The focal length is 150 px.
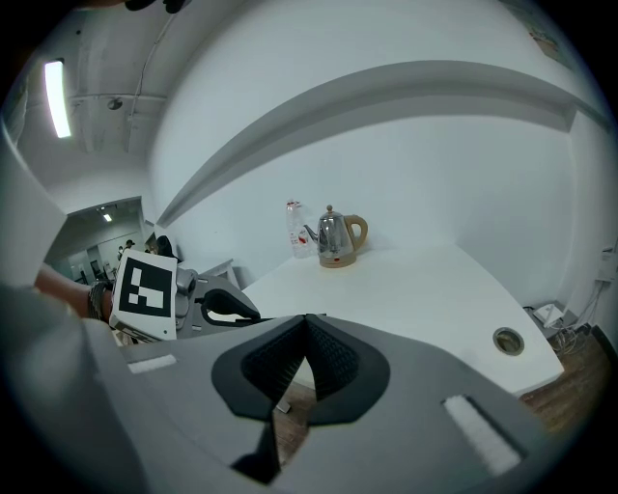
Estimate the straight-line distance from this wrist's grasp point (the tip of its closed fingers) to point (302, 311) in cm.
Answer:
26.9

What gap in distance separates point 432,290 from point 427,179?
46.1cm

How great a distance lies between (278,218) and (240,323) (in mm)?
741

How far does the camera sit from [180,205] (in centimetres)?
156.1

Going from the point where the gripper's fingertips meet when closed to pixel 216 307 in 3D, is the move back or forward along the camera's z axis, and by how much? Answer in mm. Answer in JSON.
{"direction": "forward", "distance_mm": 90}

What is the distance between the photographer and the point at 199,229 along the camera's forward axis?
1.411 meters

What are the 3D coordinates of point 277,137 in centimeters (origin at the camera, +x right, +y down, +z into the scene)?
(-18.3, -61.1, 70.6)

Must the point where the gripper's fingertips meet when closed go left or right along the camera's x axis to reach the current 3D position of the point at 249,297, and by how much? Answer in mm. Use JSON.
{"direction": "left", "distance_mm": 196}

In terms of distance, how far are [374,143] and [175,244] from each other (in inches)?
125.73

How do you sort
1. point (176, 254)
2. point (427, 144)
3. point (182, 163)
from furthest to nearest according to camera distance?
point (176, 254) → point (182, 163) → point (427, 144)

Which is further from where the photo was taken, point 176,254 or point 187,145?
point 176,254

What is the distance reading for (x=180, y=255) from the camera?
209.3 centimetres

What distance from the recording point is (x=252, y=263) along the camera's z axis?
3.639 feet

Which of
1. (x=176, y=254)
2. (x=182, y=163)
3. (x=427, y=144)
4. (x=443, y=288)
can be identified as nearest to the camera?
(x=443, y=288)

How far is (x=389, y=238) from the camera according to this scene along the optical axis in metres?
0.615

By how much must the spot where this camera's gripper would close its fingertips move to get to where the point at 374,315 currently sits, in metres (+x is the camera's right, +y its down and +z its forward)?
(0.145, 0.097, 0.175)

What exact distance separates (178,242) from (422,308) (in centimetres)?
302.1

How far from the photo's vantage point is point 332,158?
0.623 meters

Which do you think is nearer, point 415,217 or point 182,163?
point 415,217

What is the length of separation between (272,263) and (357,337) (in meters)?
0.980

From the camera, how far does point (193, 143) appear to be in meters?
0.849

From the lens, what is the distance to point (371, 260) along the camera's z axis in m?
0.547

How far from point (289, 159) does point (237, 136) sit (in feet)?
1.096

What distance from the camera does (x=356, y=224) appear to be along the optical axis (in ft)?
1.970

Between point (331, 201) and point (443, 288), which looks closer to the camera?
point (443, 288)

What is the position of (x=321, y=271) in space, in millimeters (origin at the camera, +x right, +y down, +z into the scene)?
(43, 102, 555)

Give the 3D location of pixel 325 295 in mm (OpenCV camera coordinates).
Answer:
(45, 143, 398)
